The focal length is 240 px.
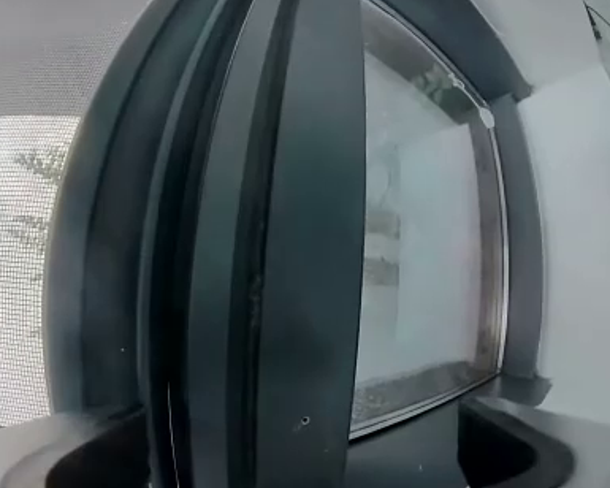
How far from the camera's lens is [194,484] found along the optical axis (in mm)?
63

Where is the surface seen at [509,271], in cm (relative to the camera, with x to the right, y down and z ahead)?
(49.3, 4.7, 47.1)

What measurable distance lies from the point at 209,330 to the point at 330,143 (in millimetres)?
120

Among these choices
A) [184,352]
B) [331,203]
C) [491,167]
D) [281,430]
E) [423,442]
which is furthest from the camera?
[491,167]

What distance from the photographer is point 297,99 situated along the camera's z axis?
0.439ft

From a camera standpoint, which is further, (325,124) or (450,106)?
(450,106)

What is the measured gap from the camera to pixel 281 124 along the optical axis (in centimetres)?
12.6

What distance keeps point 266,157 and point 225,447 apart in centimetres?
13.2

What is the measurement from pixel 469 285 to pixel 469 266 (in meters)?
0.043

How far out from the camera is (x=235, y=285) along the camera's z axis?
92 mm

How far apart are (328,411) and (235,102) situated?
0.161m

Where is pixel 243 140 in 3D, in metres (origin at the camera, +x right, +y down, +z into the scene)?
(-0.025, -0.044, 0.098)

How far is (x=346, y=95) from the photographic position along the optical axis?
155mm

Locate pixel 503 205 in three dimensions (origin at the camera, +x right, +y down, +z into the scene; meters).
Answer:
(0.491, -0.117, 0.505)

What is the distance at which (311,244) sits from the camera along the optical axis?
0.405 feet

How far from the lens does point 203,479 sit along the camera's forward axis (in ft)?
0.212

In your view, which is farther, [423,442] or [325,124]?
[423,442]

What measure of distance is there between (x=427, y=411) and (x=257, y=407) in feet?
1.002

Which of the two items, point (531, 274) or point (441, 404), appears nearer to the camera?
point (441, 404)

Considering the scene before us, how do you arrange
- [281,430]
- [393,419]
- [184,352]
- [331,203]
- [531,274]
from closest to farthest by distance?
[184,352] < [281,430] < [331,203] < [393,419] < [531,274]

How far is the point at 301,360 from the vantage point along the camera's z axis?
0.110 meters

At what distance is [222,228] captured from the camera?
0.088m

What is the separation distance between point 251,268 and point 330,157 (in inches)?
3.13
